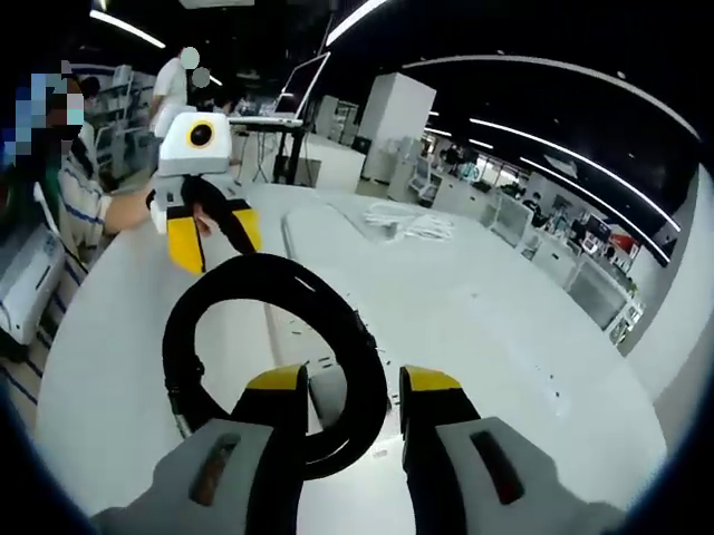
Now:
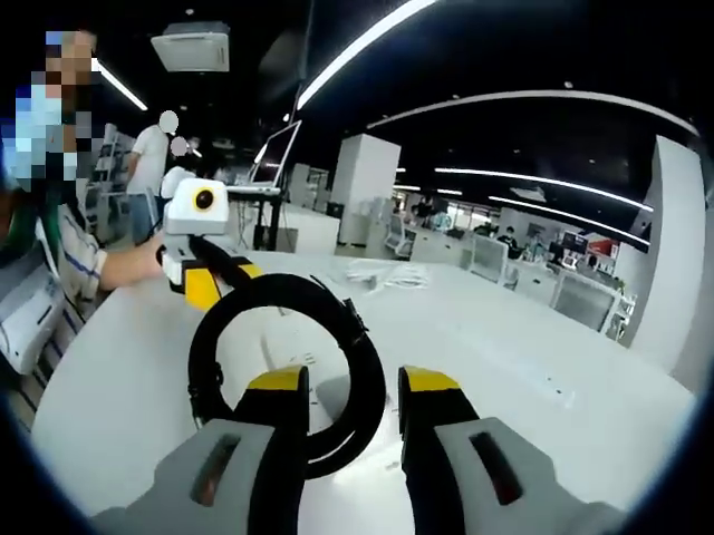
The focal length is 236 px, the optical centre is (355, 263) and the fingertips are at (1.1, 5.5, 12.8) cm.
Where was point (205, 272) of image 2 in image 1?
[190, 223]
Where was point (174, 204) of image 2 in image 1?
[167, 142]
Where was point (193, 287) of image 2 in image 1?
[175, 242]
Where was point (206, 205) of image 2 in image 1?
[204, 141]
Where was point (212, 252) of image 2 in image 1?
[208, 194]
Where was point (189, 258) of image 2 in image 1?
[177, 204]
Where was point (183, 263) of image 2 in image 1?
[169, 211]
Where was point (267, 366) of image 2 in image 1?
[269, 337]
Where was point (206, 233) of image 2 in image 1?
[204, 172]
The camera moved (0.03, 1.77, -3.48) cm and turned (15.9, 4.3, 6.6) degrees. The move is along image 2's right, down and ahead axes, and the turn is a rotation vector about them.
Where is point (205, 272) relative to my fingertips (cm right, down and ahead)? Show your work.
Same point in image 1: (190, 223)
Lens distortion: too large to triangulate
Depth ≈ 16.9 cm
Right of the camera ≈ -12.6 cm
Down from the camera ≈ 0.7 cm
From the fingertips = (right, down, depth) - fingertips = (-12.6, 0.7, 16.9) - (1.1, 5.5, 12.8) = (-13.7, -4.8, 4.1) cm
Would the fingertips close on that exact spot? no
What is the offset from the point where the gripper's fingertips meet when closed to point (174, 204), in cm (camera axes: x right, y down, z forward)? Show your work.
Same point in image 1: (167, 142)
Lens distortion: too large to triangulate
Depth ≈ 19.7 cm
Right of the camera ≈ -19.9 cm
Down from the camera ≈ -6.5 cm
From the fingertips = (right, down, depth) - fingertips = (-19.9, -6.5, 19.7) - (1.1, 5.5, 12.8) = (-21.0, -12.0, 6.9) cm
Would the fingertips close on that exact spot? no
